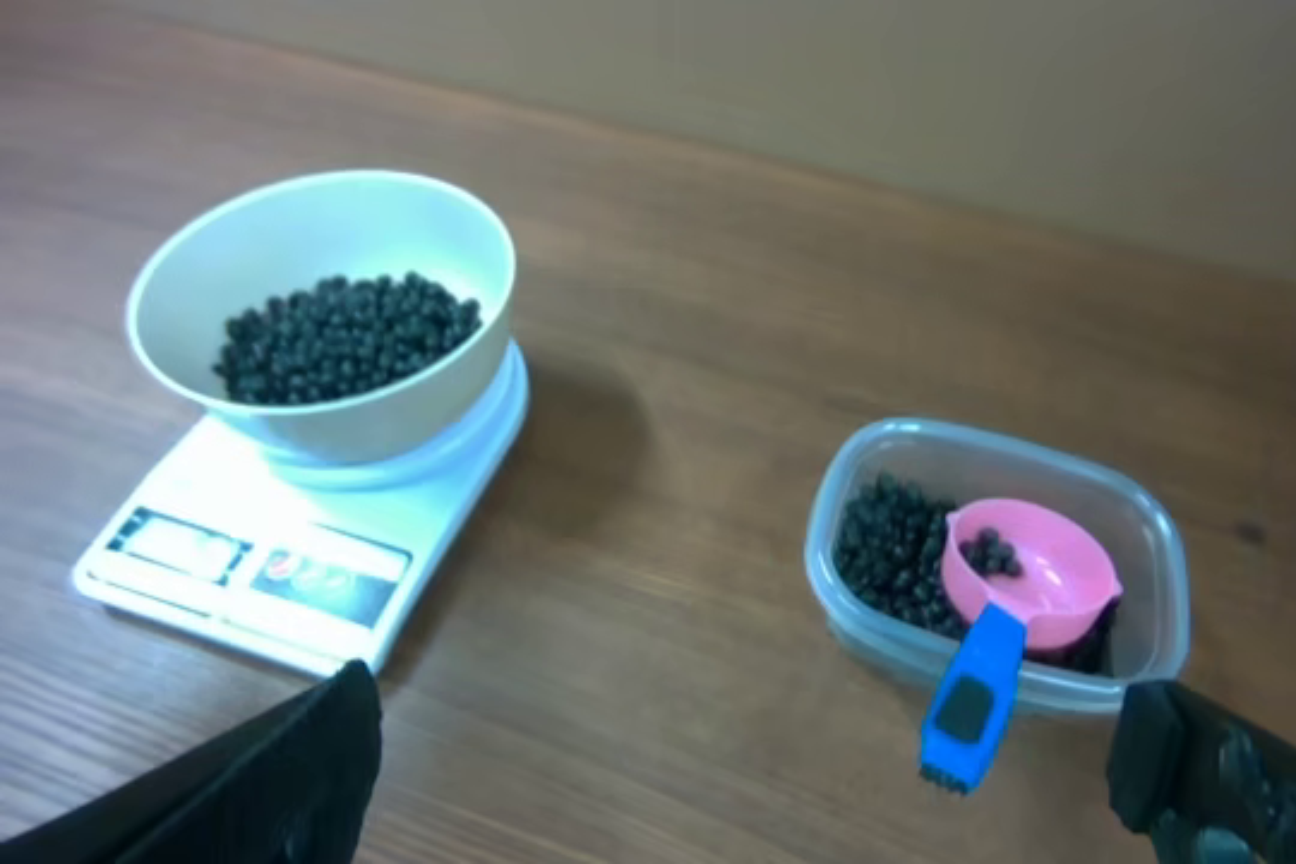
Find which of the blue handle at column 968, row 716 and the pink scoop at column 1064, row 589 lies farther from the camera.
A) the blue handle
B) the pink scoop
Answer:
B
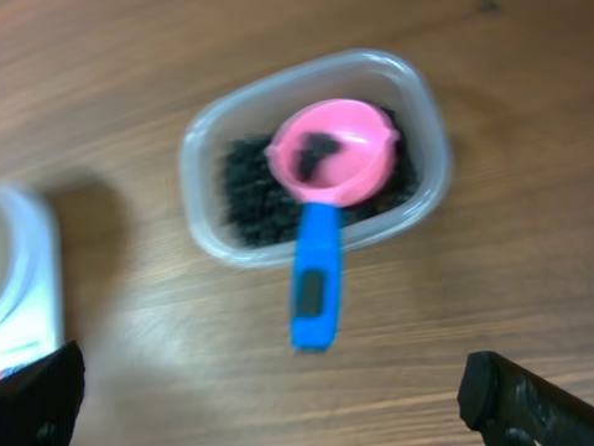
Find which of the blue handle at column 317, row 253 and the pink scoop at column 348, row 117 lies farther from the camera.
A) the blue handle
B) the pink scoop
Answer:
B
